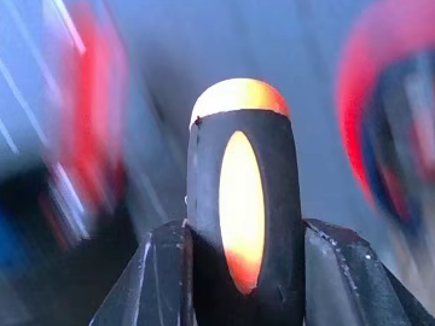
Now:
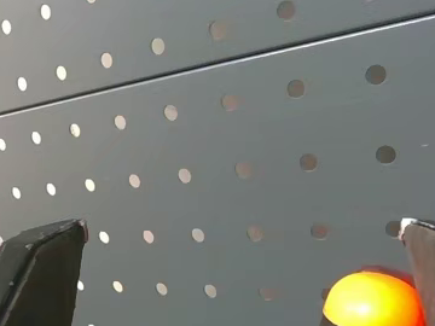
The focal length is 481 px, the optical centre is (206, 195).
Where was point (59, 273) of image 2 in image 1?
on the gripper
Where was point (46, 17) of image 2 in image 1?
out of view
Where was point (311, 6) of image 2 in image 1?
out of view
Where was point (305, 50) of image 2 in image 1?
out of view
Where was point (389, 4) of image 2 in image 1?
out of view
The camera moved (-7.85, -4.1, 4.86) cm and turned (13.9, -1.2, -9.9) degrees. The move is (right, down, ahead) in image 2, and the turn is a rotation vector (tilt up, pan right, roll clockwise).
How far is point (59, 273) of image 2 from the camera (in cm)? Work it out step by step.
Match in image 1: it moves with the camera, so can't triangulate
Estimated depth ≈ 8.7 cm
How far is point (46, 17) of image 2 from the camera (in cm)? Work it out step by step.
Match in image 1: out of view, so can't triangulate
Estimated depth ≈ 19.1 cm
